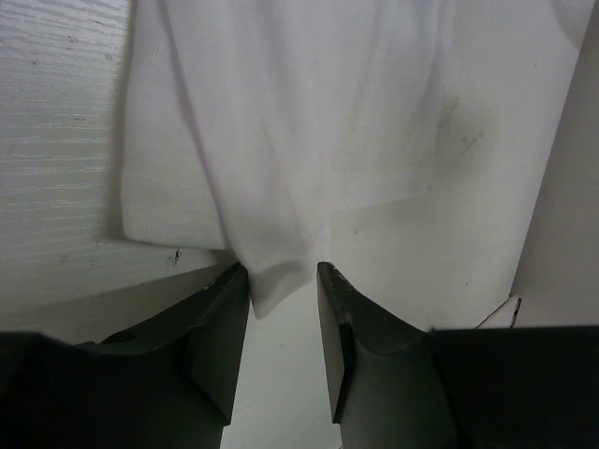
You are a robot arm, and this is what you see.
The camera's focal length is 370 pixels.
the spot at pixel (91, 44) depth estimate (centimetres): 9.3
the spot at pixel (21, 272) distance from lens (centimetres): 9.6
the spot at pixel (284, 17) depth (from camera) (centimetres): 13.3
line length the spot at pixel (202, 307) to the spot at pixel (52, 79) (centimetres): 6.8
